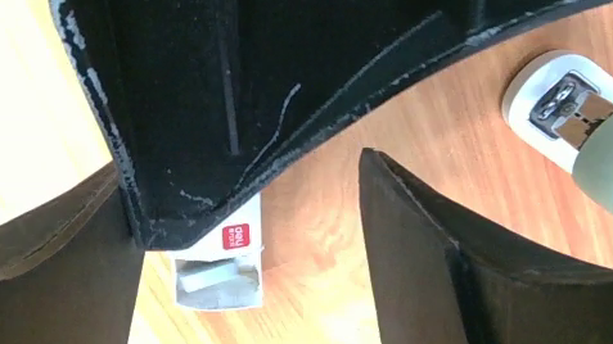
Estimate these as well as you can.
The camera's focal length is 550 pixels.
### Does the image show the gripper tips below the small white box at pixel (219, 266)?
no

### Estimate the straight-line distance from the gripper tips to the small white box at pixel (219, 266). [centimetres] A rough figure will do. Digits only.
4

